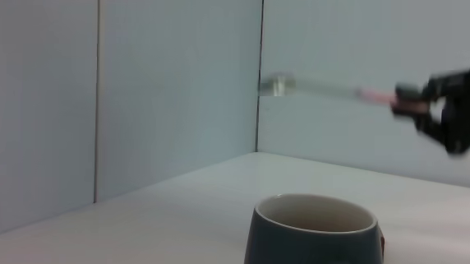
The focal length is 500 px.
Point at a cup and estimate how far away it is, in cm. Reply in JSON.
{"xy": [307, 237], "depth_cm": 29.5}
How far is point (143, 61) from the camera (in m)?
0.665
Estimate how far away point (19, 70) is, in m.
0.511
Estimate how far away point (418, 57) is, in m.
0.795
